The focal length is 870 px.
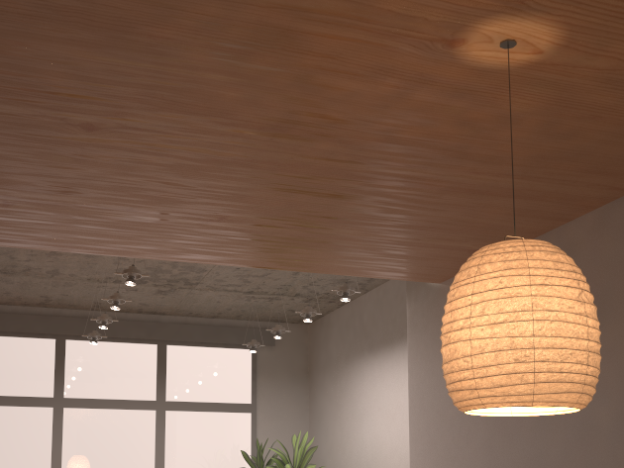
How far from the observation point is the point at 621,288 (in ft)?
12.2

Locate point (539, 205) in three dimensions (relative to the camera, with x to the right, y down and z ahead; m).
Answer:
(0.99, -0.12, 3.89)

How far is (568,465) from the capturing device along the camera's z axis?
12.7 feet

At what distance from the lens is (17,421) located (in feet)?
27.4

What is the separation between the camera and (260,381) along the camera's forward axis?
9.30m

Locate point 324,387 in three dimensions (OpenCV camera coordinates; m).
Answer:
(0.13, 1.59, 9.00)

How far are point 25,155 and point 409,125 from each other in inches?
55.9

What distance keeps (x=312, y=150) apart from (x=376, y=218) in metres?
0.85

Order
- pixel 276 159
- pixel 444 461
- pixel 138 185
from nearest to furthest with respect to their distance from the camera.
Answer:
pixel 276 159
pixel 138 185
pixel 444 461

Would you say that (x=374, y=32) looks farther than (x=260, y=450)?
No

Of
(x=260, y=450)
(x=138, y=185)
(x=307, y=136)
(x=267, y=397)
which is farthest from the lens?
(x=267, y=397)

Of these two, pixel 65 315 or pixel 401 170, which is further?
pixel 65 315

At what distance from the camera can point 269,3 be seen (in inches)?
92.8

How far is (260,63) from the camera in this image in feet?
8.73

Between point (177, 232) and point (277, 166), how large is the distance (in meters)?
0.99

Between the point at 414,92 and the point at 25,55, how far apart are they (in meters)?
1.17

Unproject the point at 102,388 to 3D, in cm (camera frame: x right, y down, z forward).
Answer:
(-212, 155, 871)

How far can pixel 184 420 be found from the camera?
8895 millimetres

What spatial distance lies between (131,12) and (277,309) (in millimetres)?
6618

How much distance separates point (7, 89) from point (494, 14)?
148 centimetres

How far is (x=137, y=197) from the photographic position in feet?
12.4

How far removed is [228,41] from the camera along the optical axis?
254cm

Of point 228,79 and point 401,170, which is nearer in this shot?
point 228,79
